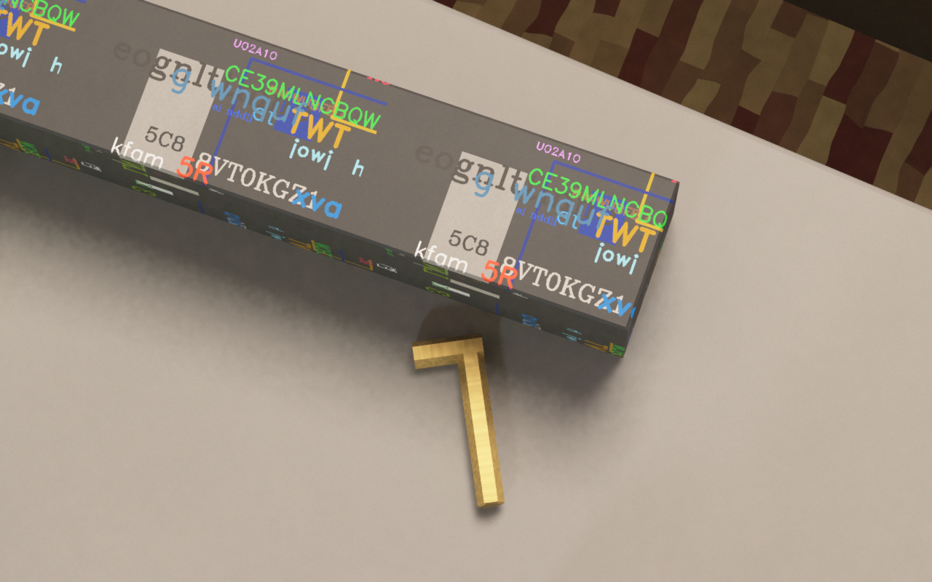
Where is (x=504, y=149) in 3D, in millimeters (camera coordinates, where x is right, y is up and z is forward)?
(10, 38, 998)

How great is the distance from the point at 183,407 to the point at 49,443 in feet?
0.125

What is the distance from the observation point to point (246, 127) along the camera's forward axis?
3.282 ft

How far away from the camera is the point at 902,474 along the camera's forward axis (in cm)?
102.0

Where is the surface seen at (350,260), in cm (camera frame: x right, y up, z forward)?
(-3.2, 0.8, 102.7)

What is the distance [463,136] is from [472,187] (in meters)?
0.014

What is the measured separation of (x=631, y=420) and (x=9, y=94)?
7.52 inches

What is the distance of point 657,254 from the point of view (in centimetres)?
102.1

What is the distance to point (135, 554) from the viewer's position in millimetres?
1018

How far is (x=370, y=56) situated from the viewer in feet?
3.430

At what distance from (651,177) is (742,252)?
5.0 cm

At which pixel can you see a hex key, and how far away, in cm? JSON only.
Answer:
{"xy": [473, 407], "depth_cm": 101.8}

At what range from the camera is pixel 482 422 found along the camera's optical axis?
1.017 metres

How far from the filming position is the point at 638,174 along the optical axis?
3.270ft

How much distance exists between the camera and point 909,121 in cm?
187.7
